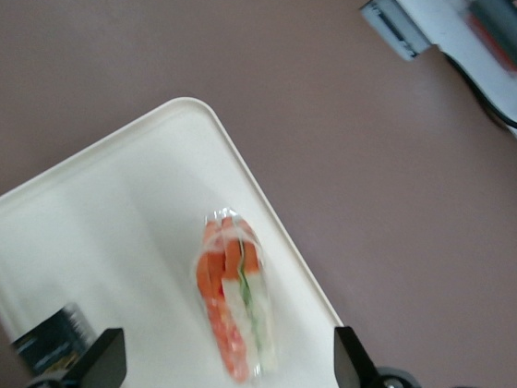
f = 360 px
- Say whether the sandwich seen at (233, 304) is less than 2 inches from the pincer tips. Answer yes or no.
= no
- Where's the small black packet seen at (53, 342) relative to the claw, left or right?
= left
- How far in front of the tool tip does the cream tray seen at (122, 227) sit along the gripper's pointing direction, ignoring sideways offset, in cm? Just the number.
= 19.4
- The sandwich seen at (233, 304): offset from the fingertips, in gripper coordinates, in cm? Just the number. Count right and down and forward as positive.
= (-0.7, 3.0, 10.1)
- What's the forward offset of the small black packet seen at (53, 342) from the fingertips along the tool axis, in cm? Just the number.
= 14.1
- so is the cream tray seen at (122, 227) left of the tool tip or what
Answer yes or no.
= yes
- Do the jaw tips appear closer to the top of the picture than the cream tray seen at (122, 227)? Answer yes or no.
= no
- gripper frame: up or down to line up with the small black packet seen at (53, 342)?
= down
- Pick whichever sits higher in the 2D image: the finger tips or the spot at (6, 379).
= the finger tips
